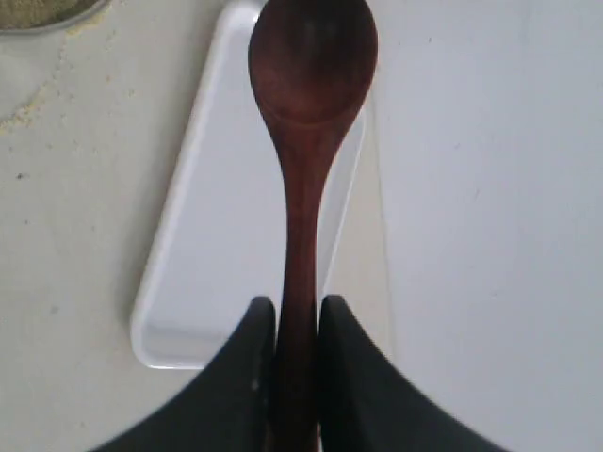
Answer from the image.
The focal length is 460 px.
The picture puts the surface at <155, 136> at a depth of 0.301 metres.
The estimated distance from the surface at <351, 39> to the surface at <33, 224> is 0.215 metres.
The estimated depth of the surface at <53, 126> from the camera is 0.254 metres.
Of the surface at <351, 39> and the surface at <33, 224>, the more remote from the camera is the surface at <33, 224>.
Checking the surface at <516, 193> against the surface at <366, 40>, the one with less depth is the surface at <366, 40>.
The estimated depth of the surface at <95, 226> from the camera is 0.277 metres.
